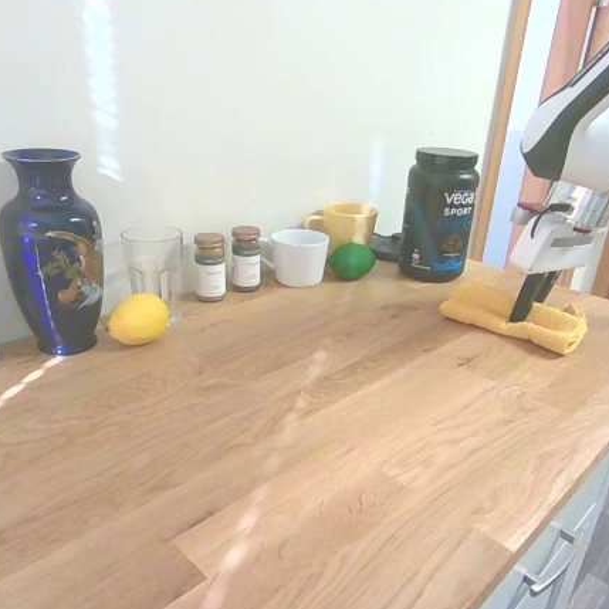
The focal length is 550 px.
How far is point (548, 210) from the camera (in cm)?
72.5
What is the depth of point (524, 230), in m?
0.744
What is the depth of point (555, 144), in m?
0.627
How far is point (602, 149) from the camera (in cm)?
62.3
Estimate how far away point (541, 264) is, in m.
0.757
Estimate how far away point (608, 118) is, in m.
0.620
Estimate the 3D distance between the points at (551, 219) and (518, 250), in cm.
5.6
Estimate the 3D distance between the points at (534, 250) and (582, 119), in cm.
18.4
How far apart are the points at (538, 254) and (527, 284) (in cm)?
9.8
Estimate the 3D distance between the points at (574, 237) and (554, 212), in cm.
7.7
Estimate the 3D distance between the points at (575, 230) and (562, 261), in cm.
5.2
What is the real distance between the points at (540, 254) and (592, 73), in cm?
23.7
